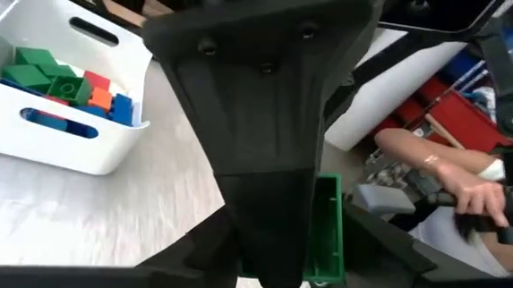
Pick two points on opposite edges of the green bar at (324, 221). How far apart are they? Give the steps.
Real size: about 3.4 cm
Opposite edges: (324, 173), (324, 283)
Apparent size = 283 - 173 = 110 px
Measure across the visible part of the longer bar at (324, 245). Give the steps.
Real size: about 3.5 cm
Opposite edges: (324, 173), (324, 285)
Apparent size = 285 - 173 = 112 px
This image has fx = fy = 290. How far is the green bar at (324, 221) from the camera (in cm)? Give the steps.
Depth = focal length * real size / apparent size = 290 * 3.4 / 110 = 9.0 cm
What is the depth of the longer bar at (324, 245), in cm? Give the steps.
Depth = focal length * real size / apparent size = 290 * 3.5 / 112 = 9.1 cm
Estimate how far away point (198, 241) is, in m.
0.07
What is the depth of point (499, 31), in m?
0.50
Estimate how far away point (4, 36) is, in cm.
26.9
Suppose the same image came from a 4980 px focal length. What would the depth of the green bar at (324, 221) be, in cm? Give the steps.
Depth = focal length * real size / apparent size = 4980 * 3.4 / 110 = 153.9 cm
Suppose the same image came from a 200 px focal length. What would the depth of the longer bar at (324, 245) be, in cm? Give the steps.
Depth = focal length * real size / apparent size = 200 * 3.5 / 112 = 6.2 cm
